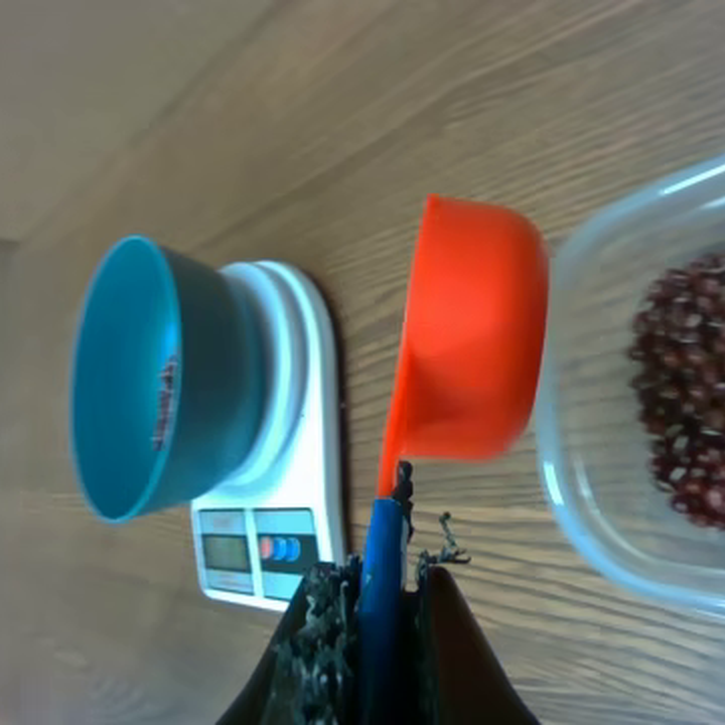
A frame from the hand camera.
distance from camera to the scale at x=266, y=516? 0.402m
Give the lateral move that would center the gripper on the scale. left by 0.085m
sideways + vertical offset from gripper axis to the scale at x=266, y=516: left by 0.085m, then down by 0.183m
